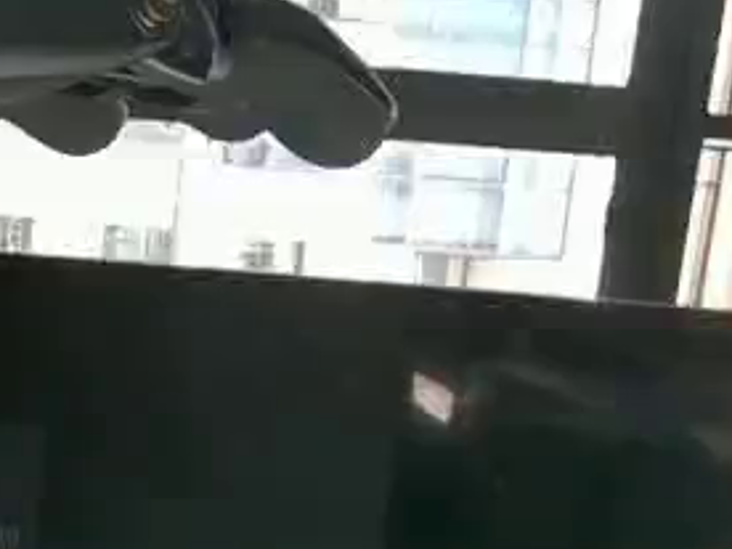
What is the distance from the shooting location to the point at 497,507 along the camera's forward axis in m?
0.338

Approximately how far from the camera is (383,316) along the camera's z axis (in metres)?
0.335

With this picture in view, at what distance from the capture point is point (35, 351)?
0.321m

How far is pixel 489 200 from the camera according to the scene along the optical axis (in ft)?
6.446

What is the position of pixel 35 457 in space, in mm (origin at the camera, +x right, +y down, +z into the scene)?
(-96, 53, 320)

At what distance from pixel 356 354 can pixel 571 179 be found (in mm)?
1675

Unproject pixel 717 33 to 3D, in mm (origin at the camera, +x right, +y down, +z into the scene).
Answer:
(501, -349, 1898)

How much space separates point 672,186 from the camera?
6.228 ft

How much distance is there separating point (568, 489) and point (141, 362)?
12.8cm

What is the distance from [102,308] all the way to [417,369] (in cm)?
9.2

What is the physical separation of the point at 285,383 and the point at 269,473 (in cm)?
2.7

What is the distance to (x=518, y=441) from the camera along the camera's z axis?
1.114ft

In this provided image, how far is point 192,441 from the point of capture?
1.071ft

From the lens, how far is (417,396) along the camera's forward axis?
0.336 meters

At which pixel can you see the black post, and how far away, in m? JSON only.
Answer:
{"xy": [285, 518], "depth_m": 0.330}
